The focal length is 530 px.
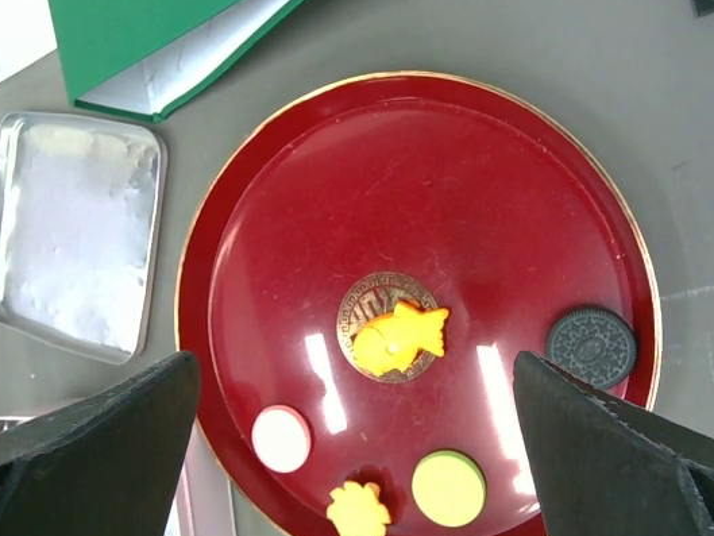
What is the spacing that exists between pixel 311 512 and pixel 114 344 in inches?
8.29

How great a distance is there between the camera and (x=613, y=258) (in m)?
0.280

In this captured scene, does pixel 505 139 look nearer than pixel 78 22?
Yes

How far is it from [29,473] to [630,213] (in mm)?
263

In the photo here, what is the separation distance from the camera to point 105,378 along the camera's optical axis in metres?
0.435

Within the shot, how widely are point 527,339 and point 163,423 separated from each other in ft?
0.745

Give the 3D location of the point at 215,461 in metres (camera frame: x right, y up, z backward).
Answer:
(-0.102, -0.139, -0.376)

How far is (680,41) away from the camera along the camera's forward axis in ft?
0.890

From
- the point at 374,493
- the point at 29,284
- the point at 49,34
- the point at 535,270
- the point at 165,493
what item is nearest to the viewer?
the point at 165,493

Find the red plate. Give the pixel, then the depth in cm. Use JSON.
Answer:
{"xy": [477, 192], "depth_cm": 31.0}

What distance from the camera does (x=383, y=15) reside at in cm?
33.5

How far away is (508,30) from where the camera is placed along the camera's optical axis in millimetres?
306

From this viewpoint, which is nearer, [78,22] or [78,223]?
[78,22]

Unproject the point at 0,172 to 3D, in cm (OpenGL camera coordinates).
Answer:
(-31.7, 8.5, -47.7)

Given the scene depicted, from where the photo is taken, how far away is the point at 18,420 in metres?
0.409

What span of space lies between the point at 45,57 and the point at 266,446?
1.225 feet

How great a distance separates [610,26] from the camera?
28.4cm

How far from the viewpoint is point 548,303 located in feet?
0.964
